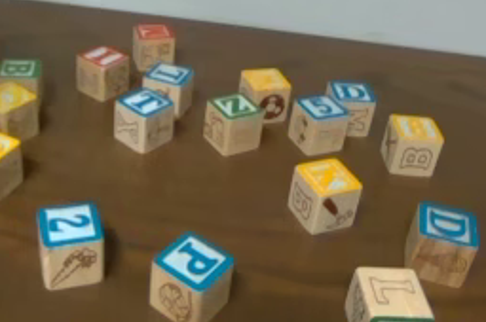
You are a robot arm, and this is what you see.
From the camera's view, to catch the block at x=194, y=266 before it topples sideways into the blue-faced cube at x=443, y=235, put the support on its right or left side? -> right
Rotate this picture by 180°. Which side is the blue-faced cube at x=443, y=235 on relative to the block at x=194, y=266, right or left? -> left
